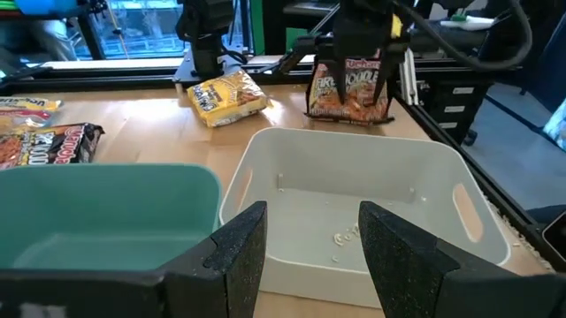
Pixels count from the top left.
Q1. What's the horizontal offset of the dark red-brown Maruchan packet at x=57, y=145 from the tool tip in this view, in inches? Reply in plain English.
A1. The arm's lateral step to align the jaws with the dark red-brown Maruchan packet at x=57, y=145 is 11.3 inches left.

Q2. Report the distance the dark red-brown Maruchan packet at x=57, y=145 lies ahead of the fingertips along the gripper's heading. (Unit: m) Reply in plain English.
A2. To be level with the dark red-brown Maruchan packet at x=57, y=145, the gripper must still advance 0.233 meters.

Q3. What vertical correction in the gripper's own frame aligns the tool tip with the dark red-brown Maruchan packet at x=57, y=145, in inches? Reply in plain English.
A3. In gripper coordinates, the vertical correction needed to align with the dark red-brown Maruchan packet at x=57, y=145 is 1.7 inches down.

